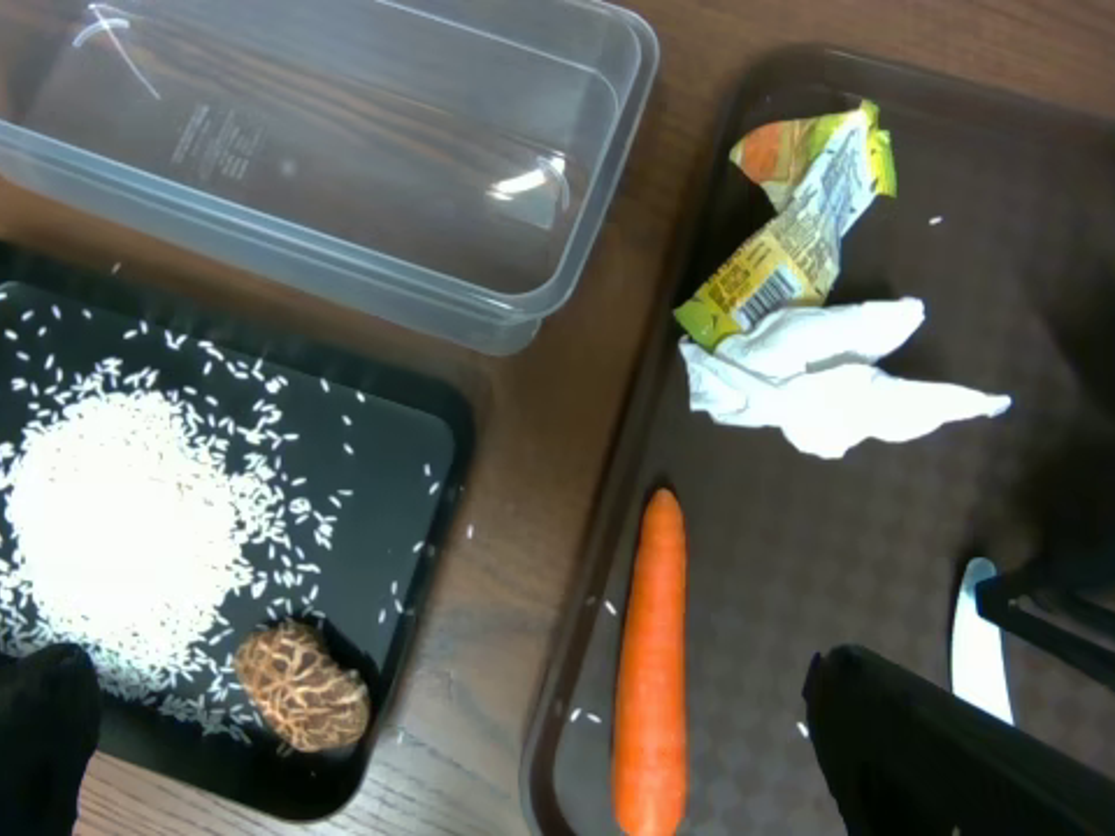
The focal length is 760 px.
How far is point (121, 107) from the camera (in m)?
0.398
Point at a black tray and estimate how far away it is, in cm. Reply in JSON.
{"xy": [1048, 268], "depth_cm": 36.4}
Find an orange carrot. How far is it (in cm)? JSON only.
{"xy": [651, 779], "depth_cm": 30.0}
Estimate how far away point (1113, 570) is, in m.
0.264
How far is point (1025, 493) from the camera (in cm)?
34.3
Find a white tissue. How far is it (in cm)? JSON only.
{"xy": [790, 379], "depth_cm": 32.6}
